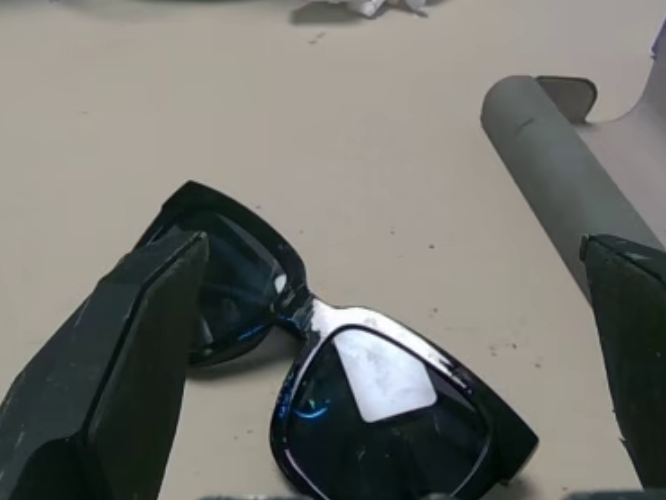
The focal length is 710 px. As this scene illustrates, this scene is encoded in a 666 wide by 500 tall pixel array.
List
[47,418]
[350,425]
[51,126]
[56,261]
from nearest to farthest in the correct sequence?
[47,418] < [350,425] < [56,261] < [51,126]

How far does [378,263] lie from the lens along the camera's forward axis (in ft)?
0.828

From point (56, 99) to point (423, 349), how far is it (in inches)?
7.63

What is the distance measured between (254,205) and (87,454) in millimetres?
188

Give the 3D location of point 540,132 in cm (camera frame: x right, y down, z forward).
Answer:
(8.6, -4.9, 29.4)

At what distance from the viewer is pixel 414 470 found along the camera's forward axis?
184mm

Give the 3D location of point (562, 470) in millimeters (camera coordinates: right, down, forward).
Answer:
(64, 61, 204)

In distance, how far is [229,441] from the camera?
0.196 m

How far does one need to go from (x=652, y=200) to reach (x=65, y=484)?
0.276m

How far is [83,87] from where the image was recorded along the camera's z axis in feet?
0.999

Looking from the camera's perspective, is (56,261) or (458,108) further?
(458,108)

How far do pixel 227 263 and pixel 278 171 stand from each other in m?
0.070

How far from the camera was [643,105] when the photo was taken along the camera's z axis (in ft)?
1.101

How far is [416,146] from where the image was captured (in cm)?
30.8

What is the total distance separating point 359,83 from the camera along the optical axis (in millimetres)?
339

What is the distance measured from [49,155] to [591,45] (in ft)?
1.000

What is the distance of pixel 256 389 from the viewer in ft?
0.685

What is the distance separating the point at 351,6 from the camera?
39.6 centimetres

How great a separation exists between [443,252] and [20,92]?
0.189 meters

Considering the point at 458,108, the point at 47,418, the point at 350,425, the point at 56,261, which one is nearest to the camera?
the point at 47,418

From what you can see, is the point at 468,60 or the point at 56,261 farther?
the point at 468,60

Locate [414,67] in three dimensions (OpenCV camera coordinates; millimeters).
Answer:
(42, -94, 359)

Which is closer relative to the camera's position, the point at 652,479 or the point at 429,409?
the point at 652,479
